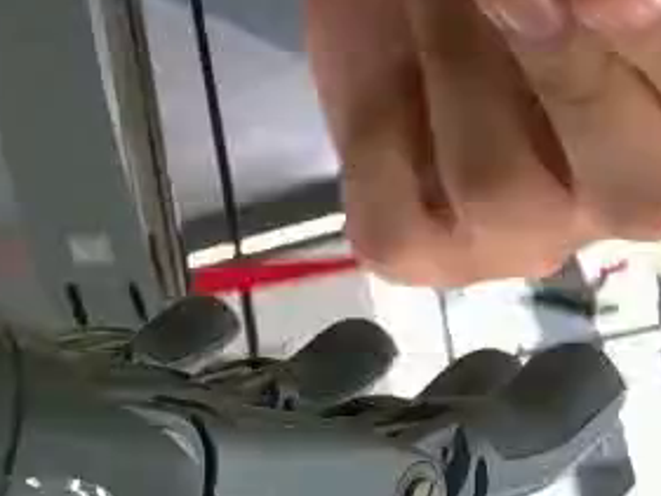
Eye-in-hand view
1. depth from camera for the spot at column 394, row 302
5.39 m
2. What's the distance to the spot at column 241, row 36 from the camera position?
2.99 m
3. Depth check: is the spot at column 283, row 97 in front of the spot at column 36, row 273 from the camera's point of view? Return a boolean.
false
4. Please determine whether the spot at column 15, row 41 is closer to the camera than the spot at column 290, row 62. Return a boolean.
true
5. Range to the spot at column 659, row 478?
5.22 m
